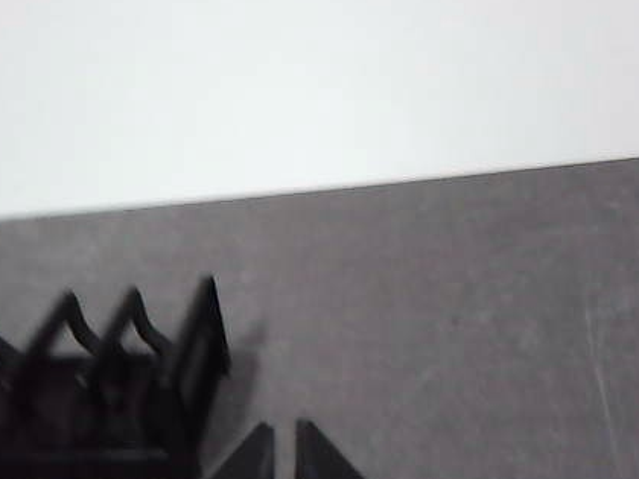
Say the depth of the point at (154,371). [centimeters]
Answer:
45.2 centimeters
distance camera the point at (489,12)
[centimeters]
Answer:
70.6 centimeters
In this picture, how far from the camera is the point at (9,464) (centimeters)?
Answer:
39.1 centimeters
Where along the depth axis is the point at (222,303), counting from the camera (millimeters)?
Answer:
574 millimeters
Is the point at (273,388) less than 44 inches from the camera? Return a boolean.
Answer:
true
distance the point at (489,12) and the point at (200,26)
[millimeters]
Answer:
289 millimeters
